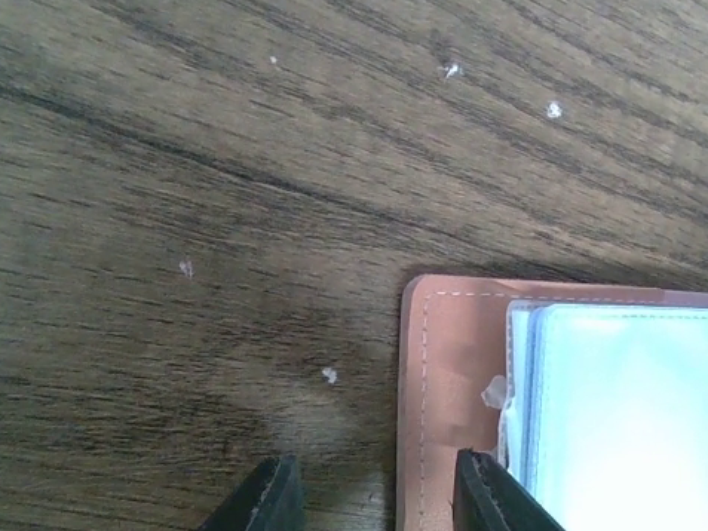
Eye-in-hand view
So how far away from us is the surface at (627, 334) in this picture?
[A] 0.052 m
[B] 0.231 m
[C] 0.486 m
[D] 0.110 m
[D] 0.110 m
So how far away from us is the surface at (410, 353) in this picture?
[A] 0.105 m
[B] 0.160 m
[A] 0.105 m
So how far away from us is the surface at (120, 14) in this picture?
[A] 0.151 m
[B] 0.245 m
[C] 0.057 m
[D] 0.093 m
[D] 0.093 m
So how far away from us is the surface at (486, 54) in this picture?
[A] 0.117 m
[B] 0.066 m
[A] 0.117 m
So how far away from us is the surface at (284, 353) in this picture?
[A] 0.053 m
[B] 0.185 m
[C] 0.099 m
[C] 0.099 m
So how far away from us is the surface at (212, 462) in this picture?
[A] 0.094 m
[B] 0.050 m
[A] 0.094 m
